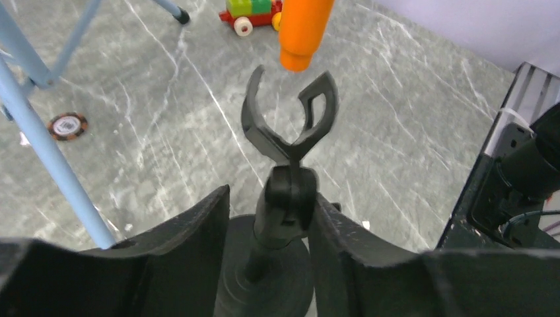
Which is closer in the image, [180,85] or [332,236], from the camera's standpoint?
[332,236]

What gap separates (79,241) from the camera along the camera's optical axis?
0.865 feet

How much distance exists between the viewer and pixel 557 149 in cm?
29.1

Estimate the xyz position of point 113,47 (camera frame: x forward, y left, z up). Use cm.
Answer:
(40.5, 23.8, 16.2)

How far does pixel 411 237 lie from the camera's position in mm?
308

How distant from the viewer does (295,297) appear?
251 mm

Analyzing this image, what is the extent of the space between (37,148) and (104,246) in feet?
0.292

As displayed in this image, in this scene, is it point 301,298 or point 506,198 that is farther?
point 506,198

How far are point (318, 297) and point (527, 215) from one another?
0.346m

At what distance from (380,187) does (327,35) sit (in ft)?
0.944

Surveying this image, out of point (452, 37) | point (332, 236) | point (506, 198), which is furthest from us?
point (452, 37)

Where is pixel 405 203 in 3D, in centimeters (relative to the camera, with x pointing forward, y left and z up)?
(33.0, -14.6, -5.0)

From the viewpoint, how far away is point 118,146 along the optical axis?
321 millimetres

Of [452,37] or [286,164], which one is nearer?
[286,164]

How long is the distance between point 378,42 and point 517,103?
0.795 ft

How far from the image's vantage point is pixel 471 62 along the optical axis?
0.500 metres

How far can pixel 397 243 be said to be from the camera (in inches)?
11.91

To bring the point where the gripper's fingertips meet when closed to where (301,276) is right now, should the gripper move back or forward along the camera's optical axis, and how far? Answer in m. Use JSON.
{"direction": "forward", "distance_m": 0.111}

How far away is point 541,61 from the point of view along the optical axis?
0.505 m

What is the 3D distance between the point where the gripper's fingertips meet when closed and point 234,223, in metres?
0.139

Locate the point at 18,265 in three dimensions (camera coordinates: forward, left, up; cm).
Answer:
(3.4, 3.1, -1.3)

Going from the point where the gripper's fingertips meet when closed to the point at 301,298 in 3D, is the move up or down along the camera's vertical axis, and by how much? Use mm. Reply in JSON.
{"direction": "down", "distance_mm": 105}

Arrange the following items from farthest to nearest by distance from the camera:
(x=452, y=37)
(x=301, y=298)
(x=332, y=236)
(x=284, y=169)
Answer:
(x=452, y=37), (x=301, y=298), (x=284, y=169), (x=332, y=236)

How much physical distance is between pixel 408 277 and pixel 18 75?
48.6 cm

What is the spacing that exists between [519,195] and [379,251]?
37.5 cm

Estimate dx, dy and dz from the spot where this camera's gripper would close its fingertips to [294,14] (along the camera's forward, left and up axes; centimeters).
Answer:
(2.8, -1.6, 10.9)

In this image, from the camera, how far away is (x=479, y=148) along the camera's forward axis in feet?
1.284
